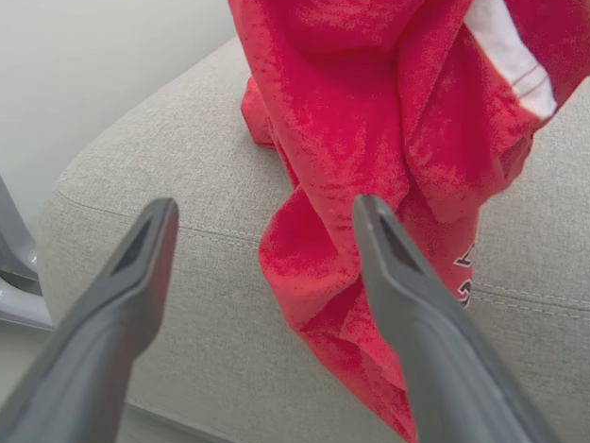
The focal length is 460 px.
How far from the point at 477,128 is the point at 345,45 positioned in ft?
0.194

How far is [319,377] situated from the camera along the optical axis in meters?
0.338

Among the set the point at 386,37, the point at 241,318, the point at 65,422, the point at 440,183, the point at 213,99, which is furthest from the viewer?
the point at 213,99

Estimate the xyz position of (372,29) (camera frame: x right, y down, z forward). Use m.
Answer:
(0.028, -0.069, 0.161)

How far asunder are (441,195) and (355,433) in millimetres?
238

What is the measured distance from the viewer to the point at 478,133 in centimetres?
17.6

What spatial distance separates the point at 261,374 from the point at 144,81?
770 millimetres

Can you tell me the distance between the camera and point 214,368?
1.239 feet

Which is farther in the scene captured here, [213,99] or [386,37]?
[213,99]

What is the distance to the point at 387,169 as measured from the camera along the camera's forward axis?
18.5cm

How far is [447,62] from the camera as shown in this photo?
0.172m

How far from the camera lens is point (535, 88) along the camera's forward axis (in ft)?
0.528

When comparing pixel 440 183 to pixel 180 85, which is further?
pixel 180 85

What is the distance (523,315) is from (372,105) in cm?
17.5

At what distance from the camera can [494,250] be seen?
11.56 inches

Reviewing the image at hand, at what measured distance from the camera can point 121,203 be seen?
1.227ft

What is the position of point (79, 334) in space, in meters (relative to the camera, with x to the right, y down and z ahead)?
(-0.034, 0.018, 0.073)

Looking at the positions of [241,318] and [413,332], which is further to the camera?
[241,318]

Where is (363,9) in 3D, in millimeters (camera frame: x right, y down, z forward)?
(25, -75, 158)

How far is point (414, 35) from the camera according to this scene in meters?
0.166

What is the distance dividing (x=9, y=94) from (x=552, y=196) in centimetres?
69.4

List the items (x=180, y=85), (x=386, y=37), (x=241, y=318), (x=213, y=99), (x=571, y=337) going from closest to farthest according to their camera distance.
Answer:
1. (x=386, y=37)
2. (x=571, y=337)
3. (x=241, y=318)
4. (x=213, y=99)
5. (x=180, y=85)

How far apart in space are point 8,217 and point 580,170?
720 millimetres
